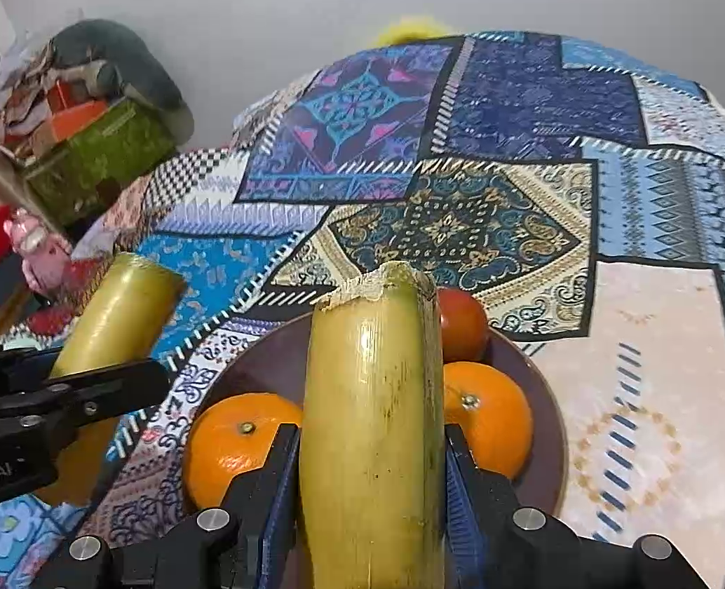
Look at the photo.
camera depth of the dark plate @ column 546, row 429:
0.192 m
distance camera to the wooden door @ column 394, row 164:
Not in frame
